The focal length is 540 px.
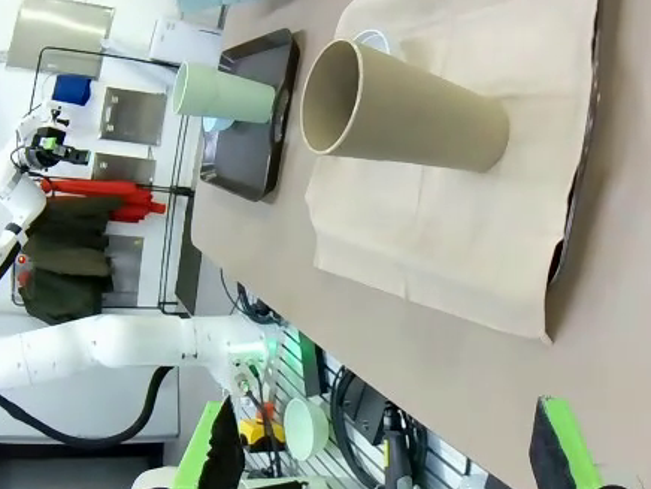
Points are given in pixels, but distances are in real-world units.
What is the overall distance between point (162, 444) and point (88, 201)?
8.402ft

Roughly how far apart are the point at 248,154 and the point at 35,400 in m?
4.023

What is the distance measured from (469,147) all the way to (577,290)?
141mm

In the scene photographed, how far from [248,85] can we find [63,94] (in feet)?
11.048

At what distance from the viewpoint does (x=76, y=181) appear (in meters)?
3.839

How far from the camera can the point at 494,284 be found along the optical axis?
42.2cm

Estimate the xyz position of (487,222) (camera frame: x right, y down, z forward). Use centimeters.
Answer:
(13.6, -1.9, 44.4)

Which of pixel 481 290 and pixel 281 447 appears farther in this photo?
pixel 281 447

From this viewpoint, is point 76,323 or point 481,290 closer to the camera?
point 481,290

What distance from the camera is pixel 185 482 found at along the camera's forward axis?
103 mm

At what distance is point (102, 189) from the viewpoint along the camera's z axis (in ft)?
12.764

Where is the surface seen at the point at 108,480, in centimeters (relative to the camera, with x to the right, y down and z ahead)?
(-220.7, 230.6, 476.0)

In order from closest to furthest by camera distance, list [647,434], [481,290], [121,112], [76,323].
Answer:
[647,434] → [481,290] → [76,323] → [121,112]

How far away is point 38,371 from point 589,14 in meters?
1.110

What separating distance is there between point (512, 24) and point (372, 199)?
247 mm

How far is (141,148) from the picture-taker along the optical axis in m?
4.049

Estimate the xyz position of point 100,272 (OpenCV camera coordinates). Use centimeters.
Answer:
(-172.7, 20.8, 392.1)

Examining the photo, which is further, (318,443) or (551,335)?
(318,443)

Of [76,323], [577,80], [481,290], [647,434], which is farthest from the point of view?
[76,323]

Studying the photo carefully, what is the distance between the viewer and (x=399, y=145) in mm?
384

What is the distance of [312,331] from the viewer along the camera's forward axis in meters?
0.726

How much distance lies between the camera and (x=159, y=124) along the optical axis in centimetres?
407.8

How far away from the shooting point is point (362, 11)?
632 mm
